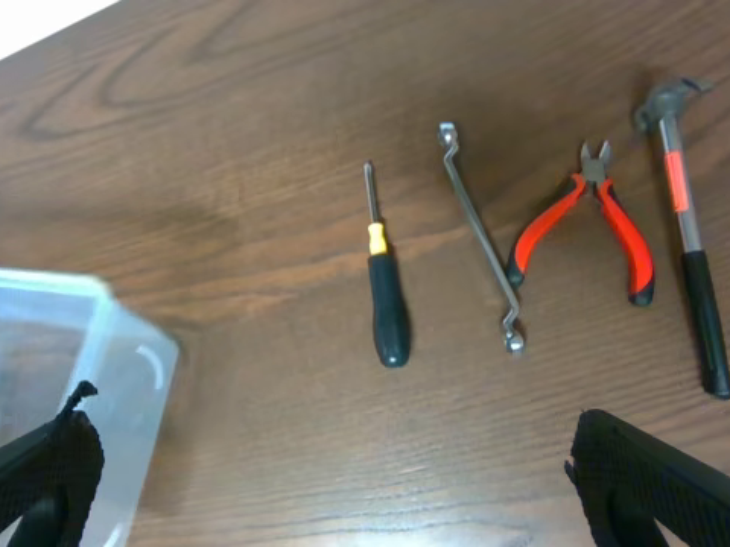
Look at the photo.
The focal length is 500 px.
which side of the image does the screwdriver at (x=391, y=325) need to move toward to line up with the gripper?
Left

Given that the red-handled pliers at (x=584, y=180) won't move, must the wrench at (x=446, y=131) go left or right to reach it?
Right

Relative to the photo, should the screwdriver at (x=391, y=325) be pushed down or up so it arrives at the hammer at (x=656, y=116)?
Up

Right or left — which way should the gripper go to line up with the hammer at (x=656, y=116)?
Right

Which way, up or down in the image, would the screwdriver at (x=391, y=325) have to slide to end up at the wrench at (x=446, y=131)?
Up

